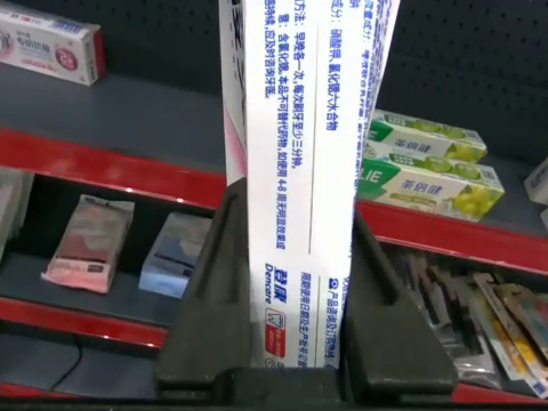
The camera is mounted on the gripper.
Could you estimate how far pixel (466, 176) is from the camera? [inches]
About 15.4 in
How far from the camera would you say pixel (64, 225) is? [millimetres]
About 766 mm
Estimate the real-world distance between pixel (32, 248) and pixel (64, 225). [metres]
About 0.074 m
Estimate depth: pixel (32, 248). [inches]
About 28.7 in
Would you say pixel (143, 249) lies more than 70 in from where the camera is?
No
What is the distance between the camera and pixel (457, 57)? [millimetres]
About 610 mm
